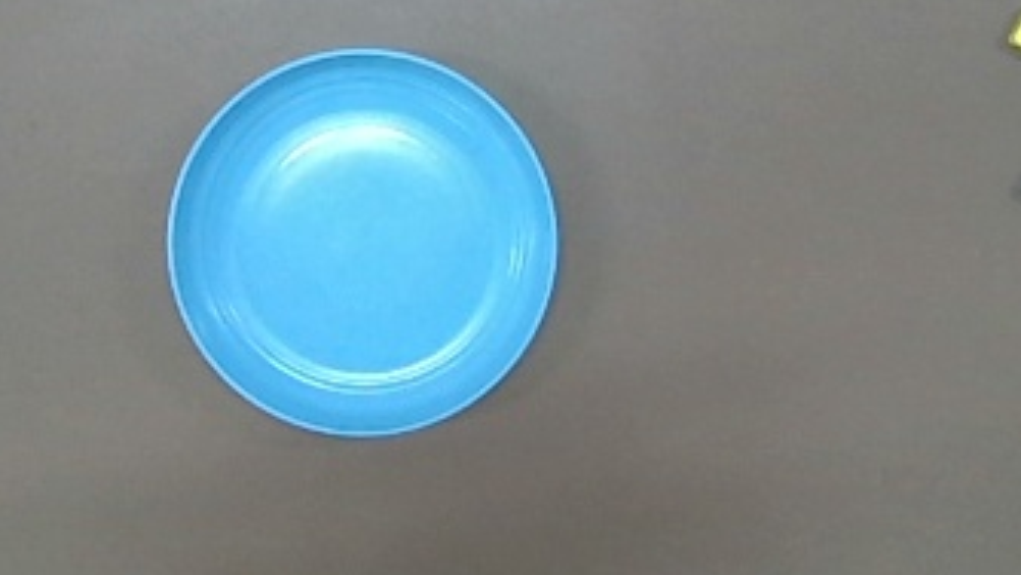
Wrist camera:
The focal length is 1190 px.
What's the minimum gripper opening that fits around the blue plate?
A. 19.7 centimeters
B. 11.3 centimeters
A. 19.7 centimeters
